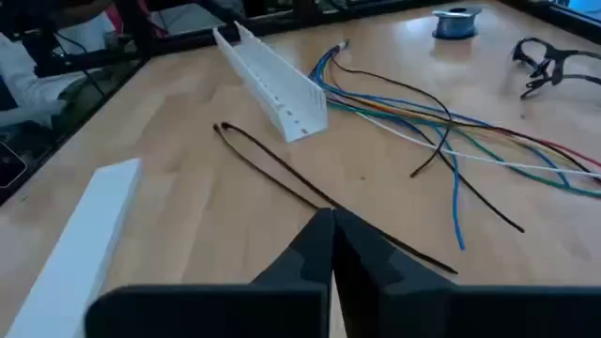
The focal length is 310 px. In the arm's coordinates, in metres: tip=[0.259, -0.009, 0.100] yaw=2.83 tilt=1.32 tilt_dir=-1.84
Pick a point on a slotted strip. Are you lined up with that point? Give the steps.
Slotted strip: pixel (273, 79)
Going straight down, the gripper lands: below the image
Offset right in the image: about -0.066 m
Offset up in the image: about 0.378 m
Image right, in the arm's axes = (cos(yaw), sin(yaw)) = (cos(2.83), sin(2.83)) = (-0.952, 0.307)
Image up, in the arm's axes = (-sin(yaw), cos(yaw)) = (-0.307, -0.952)
Move = offset right * image right + offset up * image up = -0.066 * (-0.952, 0.307) + 0.378 * (-0.307, -0.952) = (-0.053, -0.380) m
Target = tip + move = (0.259, -0.009) + (-0.053, -0.380) = (0.206, -0.389) m
Length of the move = sqrt((-0.053)^2 + (-0.380)^2) = 0.384 m
Lined up (within 0.02 m)? 0.384 >= 0.02, so no
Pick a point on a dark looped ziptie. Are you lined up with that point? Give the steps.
Dark looped ziptie: pixel (283, 169)
Going straight down, the gripper lands: below the image
Offset right in the image: about -0.044 m
Offset up in the image: about 0.167 m
Image right, in the arm's axes = (cos(yaw), sin(yaw)) = (cos(2.83), sin(2.83)) = (-0.952, 0.307)
Image up, in the arm's axes = (-sin(yaw), cos(yaw)) = (-0.307, -0.952)
Move = offset right * image right + offset up * image up = -0.044 * (-0.952, 0.307) + 0.167 * (-0.307, -0.952) = (-0.009, -0.172) m
Target = tip + move = (0.259, -0.009) + (-0.009, -0.172) = (0.250, -0.181) m
Length of the move = sqrt((-0.009)^2 + (-0.172)^2) = 0.172 m
Lined up (within 0.02 m)? 0.172 >= 0.02, so no
